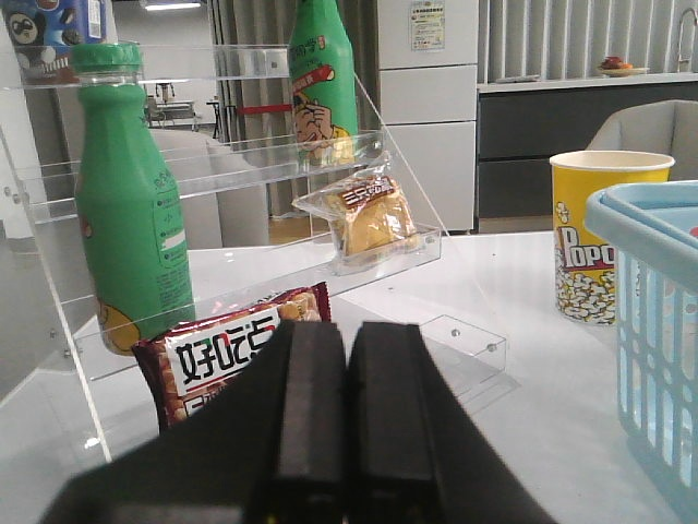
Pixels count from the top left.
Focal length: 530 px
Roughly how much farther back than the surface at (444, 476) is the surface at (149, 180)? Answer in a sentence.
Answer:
The surface at (149, 180) is 28.1 centimetres farther back.
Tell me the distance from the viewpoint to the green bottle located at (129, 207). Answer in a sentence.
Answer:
The camera is 34.6 centimetres from the green bottle located at (129, 207).
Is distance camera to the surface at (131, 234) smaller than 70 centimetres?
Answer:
yep
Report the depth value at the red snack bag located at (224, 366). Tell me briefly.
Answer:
Somewhere near 35.2 centimetres.
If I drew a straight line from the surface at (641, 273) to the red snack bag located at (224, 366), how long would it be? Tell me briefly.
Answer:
Straight line: 27.3 centimetres.
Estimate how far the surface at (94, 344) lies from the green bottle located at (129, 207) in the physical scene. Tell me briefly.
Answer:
Somewhere around 9.1 centimetres.
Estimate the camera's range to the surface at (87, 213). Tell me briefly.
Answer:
Depth: 34.7 centimetres.
